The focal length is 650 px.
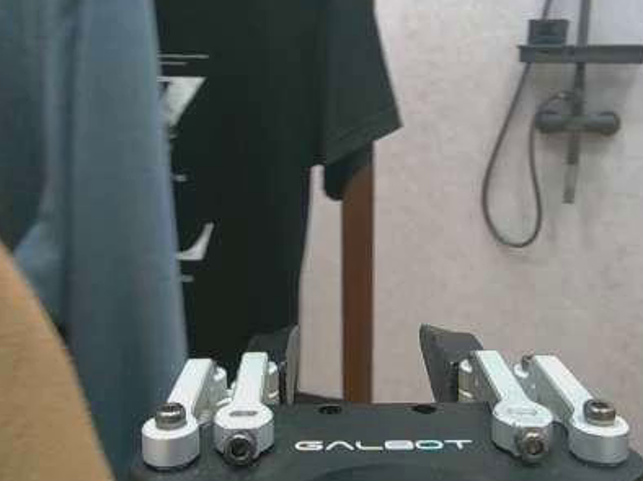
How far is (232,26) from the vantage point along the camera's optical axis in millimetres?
583

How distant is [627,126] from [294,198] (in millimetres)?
1193

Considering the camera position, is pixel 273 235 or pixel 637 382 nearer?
pixel 273 235

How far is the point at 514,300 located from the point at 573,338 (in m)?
0.176

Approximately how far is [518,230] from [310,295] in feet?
2.088

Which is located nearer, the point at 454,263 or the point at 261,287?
the point at 261,287

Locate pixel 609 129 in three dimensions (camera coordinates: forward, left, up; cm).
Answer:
(150.2, -68.7, 26.5)

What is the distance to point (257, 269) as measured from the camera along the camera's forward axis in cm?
64.6

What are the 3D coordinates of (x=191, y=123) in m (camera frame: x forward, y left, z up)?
(0.616, 0.125, 0.114)

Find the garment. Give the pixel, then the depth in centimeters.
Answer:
(253, 95), 59.2 centimeters

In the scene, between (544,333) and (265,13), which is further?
(544,333)

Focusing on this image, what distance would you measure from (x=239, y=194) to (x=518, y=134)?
45.97 inches

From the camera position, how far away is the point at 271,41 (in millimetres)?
579

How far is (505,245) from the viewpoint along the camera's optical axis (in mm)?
1700

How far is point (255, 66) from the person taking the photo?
0.586 metres

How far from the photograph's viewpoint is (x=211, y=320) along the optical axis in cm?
67.7

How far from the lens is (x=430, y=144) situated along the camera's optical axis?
170.9cm

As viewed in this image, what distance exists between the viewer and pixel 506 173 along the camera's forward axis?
5.412ft
